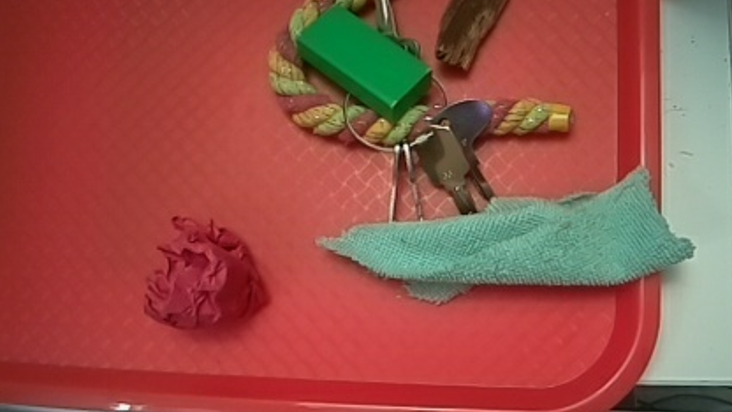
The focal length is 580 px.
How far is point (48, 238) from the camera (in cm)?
29.3
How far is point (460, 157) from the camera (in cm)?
27.8
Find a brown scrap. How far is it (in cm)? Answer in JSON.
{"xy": [474, 6], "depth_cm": 28.8}
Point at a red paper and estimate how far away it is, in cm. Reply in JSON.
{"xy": [203, 273], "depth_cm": 25.5}
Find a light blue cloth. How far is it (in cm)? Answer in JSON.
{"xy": [519, 240], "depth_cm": 26.5}
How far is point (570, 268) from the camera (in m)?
0.264
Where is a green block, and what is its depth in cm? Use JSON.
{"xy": [363, 64], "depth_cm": 27.1}
